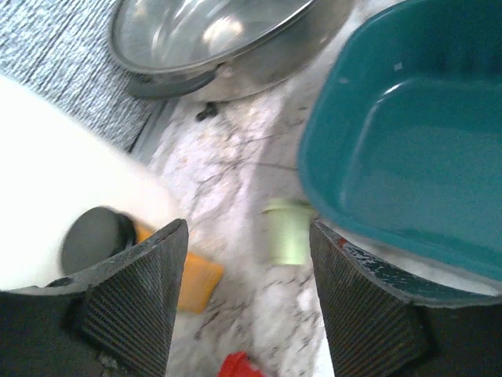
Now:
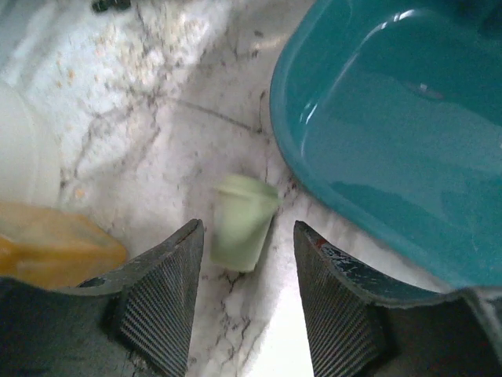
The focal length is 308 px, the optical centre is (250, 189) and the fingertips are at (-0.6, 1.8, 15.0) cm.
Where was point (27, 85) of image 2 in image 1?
[160, 172]
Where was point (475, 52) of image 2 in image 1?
[468, 92]
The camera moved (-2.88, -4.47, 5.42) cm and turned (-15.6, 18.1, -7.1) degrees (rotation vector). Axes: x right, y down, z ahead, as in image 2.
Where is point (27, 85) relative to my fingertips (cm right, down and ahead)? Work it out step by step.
Match in image 1: (160, 172)
Lens distortion: small
With the camera's turn undone = (160, 172) rotated by (15.6, -18.1, 7.1) degrees = (38, 52)
Shift in y = 52 − 85 = -33 px
Pixels from centre = 52 − 189 = -137 px
Depth = (focal length × move down − pixels from centre × move ahead) ÷ shift = (308 × (-4.47) − (-137) × 5.42) ÷ (-33) = (-1376.76 − (-742.54)) ÷ (-33) = -634.22 ÷ (-33) = 19.2 cm
Right of the camera ≈ -14.1 cm
Down from the camera ≈ -6.6 cm
From the fingertips = (right, down, depth) − fingertips = (-14.1, -6.6, 19.2) − (-0.6, 1.8, 15.0) = (-13.5, -8.4, 4.2) cm
Between the fingers? no
